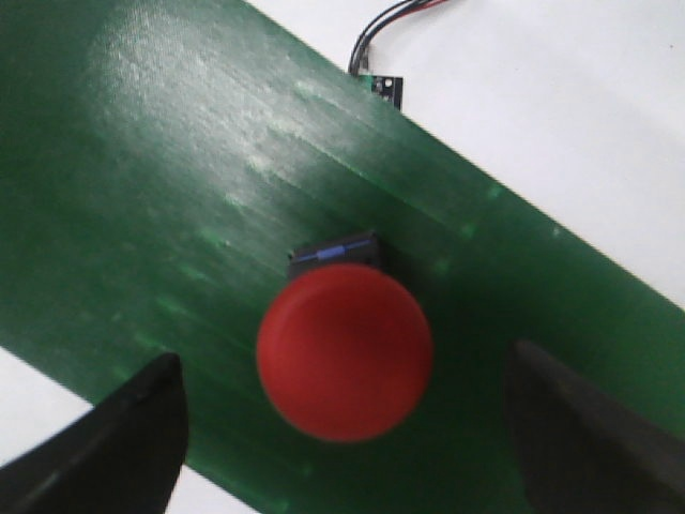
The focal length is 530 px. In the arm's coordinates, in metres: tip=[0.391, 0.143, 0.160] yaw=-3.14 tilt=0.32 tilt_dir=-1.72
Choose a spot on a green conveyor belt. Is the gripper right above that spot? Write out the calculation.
Green conveyor belt: pixel (182, 145)
Where the gripper would land: (352, 389)
Error right in the image ≈ -0.052 m
Error up in the image ≈ 0.064 m
Image right, in the arm's axes = (cos(yaw), sin(yaw)) = (cos(-3.14), sin(-3.14)) = (-1.000, -0.002)
Image up, in the arm's axes = (-sin(yaw), cos(yaw)) = (0.002, -1.000)
Move = error right × image right + error up × image up = -0.052 × (-1.000, -0.002) + 0.064 × (0.002, -1.000) = (0.052, -0.064) m
Goal = tip + move = (0.391, 0.143) + (0.052, -0.064) = (0.443, 0.079) m
Length of the move = √(0.052² + (-0.064)²) = 0.082 m
Lined up (within 0.02 m)? 0.082 ≥ 0.02, so no
